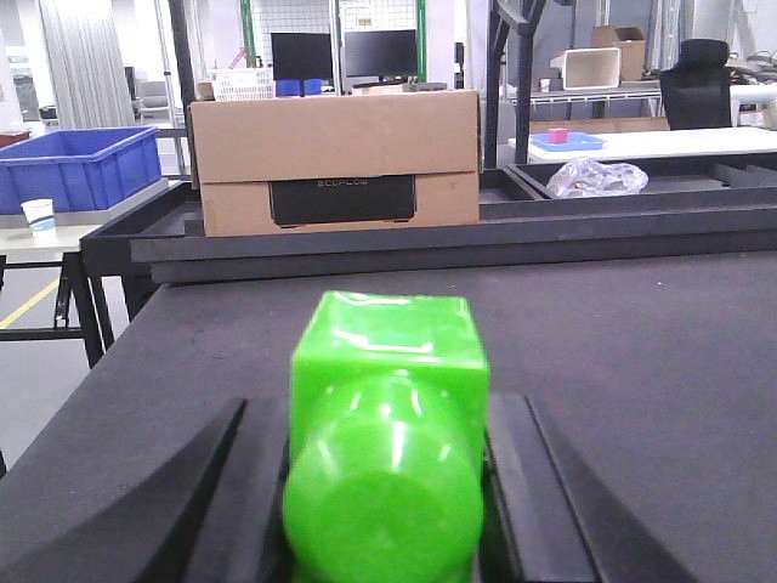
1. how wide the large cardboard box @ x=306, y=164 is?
Just about 20.9 cm.
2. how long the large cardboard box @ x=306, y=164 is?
About 44.5 cm, I think.
